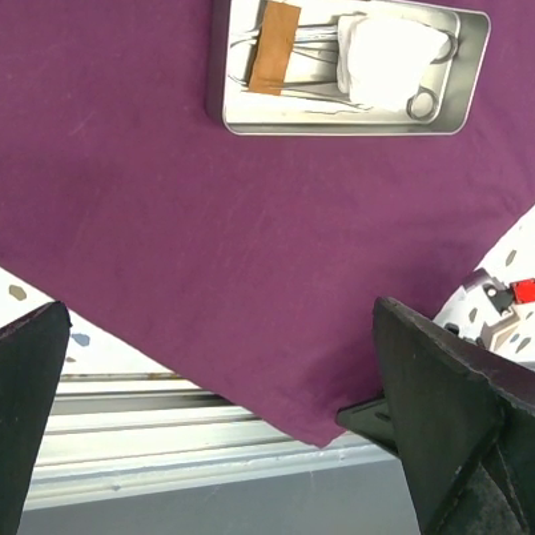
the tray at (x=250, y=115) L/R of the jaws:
Right.
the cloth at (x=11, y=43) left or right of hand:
Left.
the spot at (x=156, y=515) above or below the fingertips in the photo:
Below.
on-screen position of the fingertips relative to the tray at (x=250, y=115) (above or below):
Below.
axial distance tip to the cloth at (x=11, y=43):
168 mm.
